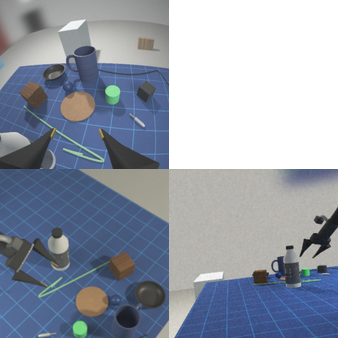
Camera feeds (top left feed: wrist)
The image puts the bottle at [12, 145] at a depth of 102 millimeters.
The distance between the lens and the ball at [68, 86] is 314 millimeters.
The camera is separated from the cube at [33, 94] by 282 millimeters.
The estimated depth of the plug at [137, 120] from the camera is 223 millimeters.
In camera coordinates, the block at [146, 91] has a depth of 244 millimeters.
The ball at [68, 86] and the cylinder at [112, 94] are 130 millimeters apart.
The distance from the plug at [137, 120] to the cube at [33, 94] is 282 millimeters.
From the viewpoint of this photo, the coaster at [77, 106] is 287 millimeters away.
